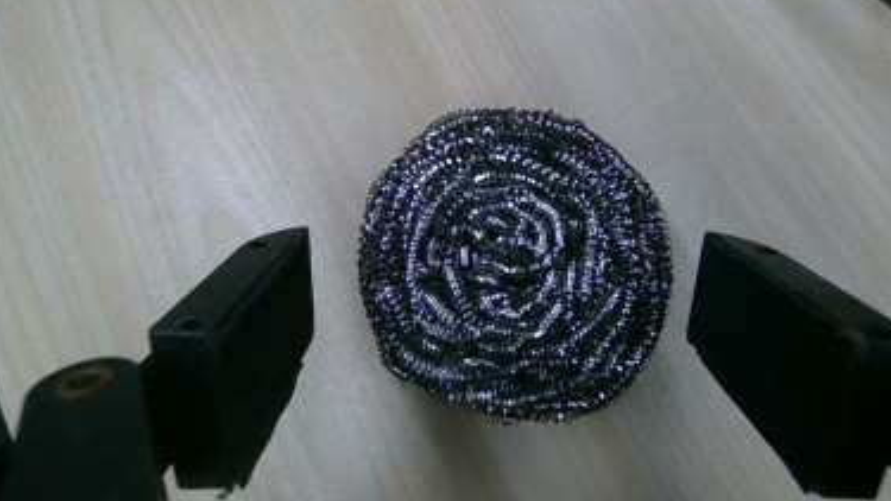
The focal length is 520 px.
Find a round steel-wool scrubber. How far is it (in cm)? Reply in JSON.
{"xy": [516, 257], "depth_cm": 9.0}
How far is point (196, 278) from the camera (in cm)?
13.0
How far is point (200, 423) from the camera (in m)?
0.064
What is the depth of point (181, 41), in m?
0.137
